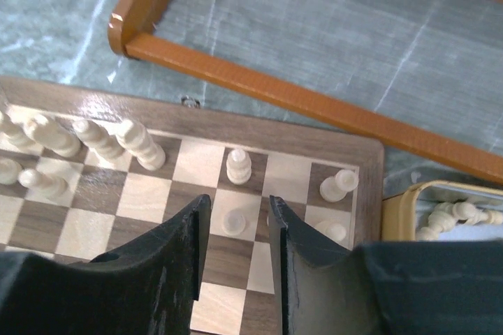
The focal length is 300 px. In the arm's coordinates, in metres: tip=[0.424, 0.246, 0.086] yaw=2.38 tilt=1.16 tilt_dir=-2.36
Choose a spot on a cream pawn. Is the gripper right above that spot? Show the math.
Cream pawn: at (232, 222)
Going straight down, the gripper lands at: (239, 217)
Offset right in the picture ~ -0.004 m
Offset up in the picture ~ -0.003 m
Picture right, in the arm's axes = (cos(yaw), sin(yaw)) = (cos(2.38), sin(2.38)) = (-0.724, 0.690)
Picture up, in the arm's axes = (-sin(yaw), cos(yaw)) = (-0.690, -0.724)
Move = offset right * picture right + offset up * picture up = -0.004 * (-0.724, 0.690) + (-0.003) * (-0.690, -0.724) = (0.005, -0.001) m
New position = tip + move = (0.424, 0.246) + (0.005, -0.001) = (0.429, 0.245) m
Distance to move = sqrt(0.005**2 + (-0.001)**2) = 0.005 m
Lined up (within 0.02 m)? 0.005 < 0.02, so yes
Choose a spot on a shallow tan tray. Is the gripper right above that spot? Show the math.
Shallow tan tray: at (396, 209)
Going straight down, the gripper lands at: (239, 217)
Offset right in the picture ~ 0.101 m
Offset up in the picture ~ 0.003 m
Picture right, in the arm's axes = (cos(yaw), sin(yaw)) = (cos(2.38), sin(2.38)) = (-0.724, 0.690)
Picture up, in the arm's axes = (-sin(yaw), cos(yaw)) = (-0.690, -0.724)
Move = offset right * picture right + offset up * picture up = 0.101 * (-0.724, 0.690) + 0.003 * (-0.690, -0.724) = (-0.075, 0.068) m
New position = tip + move = (0.424, 0.246) + (-0.075, 0.068) = (0.349, 0.314) m
Distance to move = sqrt((-0.075)**2 + 0.068**2) = 0.101 m
Lined up (within 0.02 m)? 0.101 >= 0.02, so no
